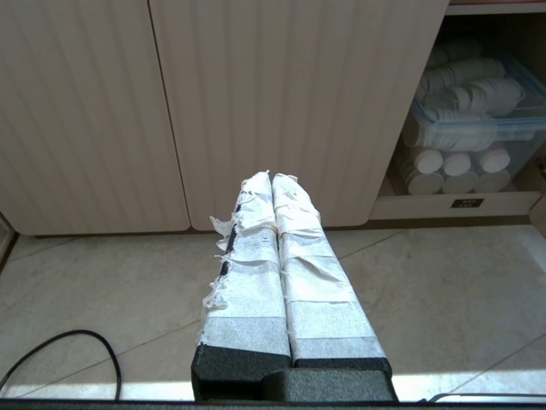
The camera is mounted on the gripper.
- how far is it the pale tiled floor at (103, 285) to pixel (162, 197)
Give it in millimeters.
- approx. 253 mm
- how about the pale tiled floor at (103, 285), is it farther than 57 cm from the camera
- yes
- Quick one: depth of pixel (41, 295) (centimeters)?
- approx. 79.7 cm
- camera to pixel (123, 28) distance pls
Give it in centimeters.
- approx. 51.7 cm
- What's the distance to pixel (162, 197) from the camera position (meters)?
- approx. 0.795 m
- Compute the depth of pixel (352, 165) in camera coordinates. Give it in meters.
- approx. 0.772 m
